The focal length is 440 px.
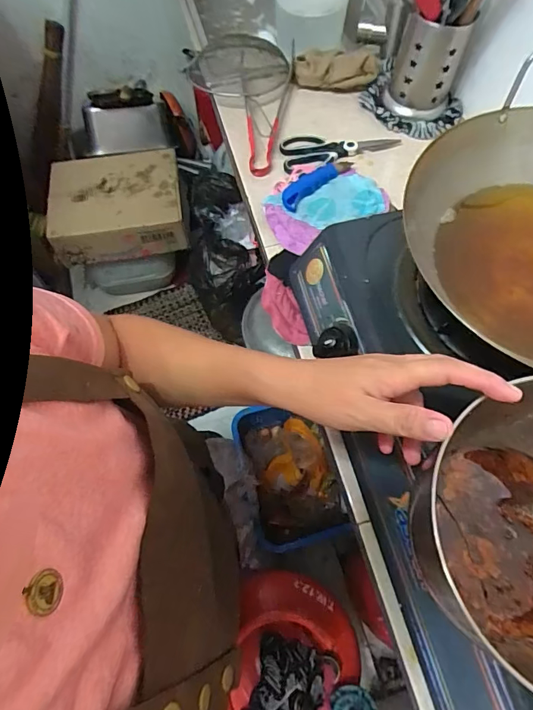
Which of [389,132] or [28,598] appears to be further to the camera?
[389,132]

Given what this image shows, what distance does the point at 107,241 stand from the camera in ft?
4.111

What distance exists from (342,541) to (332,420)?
1074mm

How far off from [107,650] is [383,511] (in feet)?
0.957

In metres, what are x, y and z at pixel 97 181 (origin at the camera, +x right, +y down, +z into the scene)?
(-0.514, -0.528, 1.337)

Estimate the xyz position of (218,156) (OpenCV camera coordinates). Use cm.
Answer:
(-17.7, -72.6, 160.0)

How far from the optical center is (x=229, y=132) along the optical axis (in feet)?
2.550

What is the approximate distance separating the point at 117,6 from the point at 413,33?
45.82 inches

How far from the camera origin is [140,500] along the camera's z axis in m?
0.287

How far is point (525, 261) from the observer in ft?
1.512

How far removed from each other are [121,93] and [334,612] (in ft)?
5.036

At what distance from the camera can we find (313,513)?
1.155m

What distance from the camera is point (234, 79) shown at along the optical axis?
80.0 cm

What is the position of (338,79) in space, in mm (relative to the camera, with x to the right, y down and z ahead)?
(125, -481, 766)

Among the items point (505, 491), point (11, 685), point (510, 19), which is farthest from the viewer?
point (510, 19)

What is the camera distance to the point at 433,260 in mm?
456

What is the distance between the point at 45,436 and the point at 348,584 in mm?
1138

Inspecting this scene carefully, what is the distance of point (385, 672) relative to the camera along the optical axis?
114.0cm

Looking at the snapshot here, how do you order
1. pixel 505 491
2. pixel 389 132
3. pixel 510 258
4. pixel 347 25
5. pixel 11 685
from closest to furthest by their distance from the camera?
pixel 11 685 → pixel 505 491 → pixel 510 258 → pixel 389 132 → pixel 347 25

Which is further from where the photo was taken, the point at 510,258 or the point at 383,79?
the point at 383,79

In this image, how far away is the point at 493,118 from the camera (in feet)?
1.505

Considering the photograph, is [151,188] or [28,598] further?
[151,188]

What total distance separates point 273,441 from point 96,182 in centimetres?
94.4
